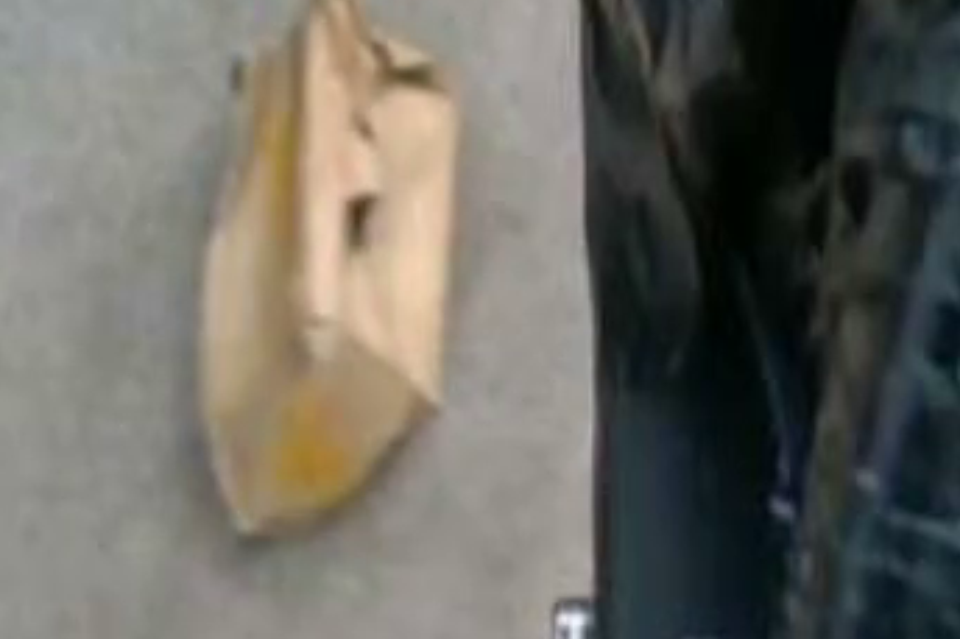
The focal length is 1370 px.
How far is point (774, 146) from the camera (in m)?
0.107
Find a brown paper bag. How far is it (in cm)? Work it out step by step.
Position in the image: (327, 258)
Opposite edges: (205, 249), (450, 269)
Size in pixels = √((450 - 205)² + (269 - 249)²) = 246 px
Physical size ≈ 10.0 cm
Distance from the camera = focal length · physical size / size in pixels = 1370 · 10.0 / 246 = 55.7 cm
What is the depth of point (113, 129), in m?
0.615
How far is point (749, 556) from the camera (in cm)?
11.8
